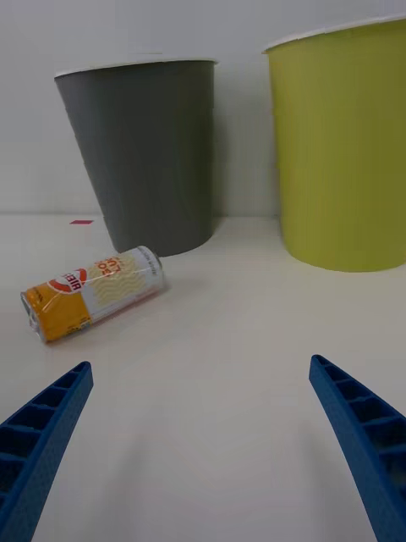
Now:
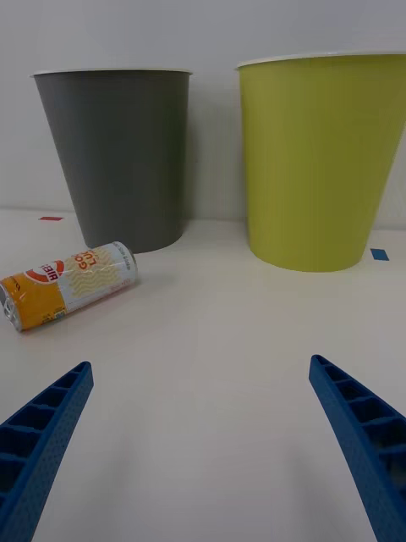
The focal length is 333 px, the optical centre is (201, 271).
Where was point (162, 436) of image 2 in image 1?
[188, 466]
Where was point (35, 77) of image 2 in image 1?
[57, 79]
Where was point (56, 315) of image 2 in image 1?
[81, 325]
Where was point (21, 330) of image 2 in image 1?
[46, 342]
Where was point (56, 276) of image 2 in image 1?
[79, 285]
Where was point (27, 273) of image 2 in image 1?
[50, 283]
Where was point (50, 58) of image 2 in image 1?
[74, 60]
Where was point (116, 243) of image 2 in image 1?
[141, 248]
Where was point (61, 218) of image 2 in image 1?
[91, 222]
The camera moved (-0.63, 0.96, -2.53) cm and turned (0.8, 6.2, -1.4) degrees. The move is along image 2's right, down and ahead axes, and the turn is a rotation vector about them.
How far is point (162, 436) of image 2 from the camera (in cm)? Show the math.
In image 1: (188, 466)
Lens distortion: small
Without the rotation = (188, 466) rotated by (-0.8, -6.2, 1.4) degrees = (146, 474)
Disparity in y = 474 - 436 = 38 px
Pixels from centre = 474 - 271 = 203 px
Depth = (focal length * move down - pixels from centre * move ahead) / disparity = (333 * 0.96 - 203 * (-2.53)) / 38 = (319.68 - (-513.59)) / 38 = 833.27 / 38 = 21.9 cm
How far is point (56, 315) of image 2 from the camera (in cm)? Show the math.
In image 1: (81, 325)
Lens distortion: small
Without the rotation = (81, 325) rotated by (-0.8, -6.2, 1.4) degrees = (37, 329)
Disparity in x = 37 - 56 = -19 px
Pixels from centre = 37 - 201 = -164 px
Depth = (focal length * move right - pixels from centre * move ahead) / disparity = (333 * (-0.63) - (-164) * (-2.53)) / (-19) = (-209.79 - 414.92) / (-19) = -624.71 / (-19) = 32.9 cm
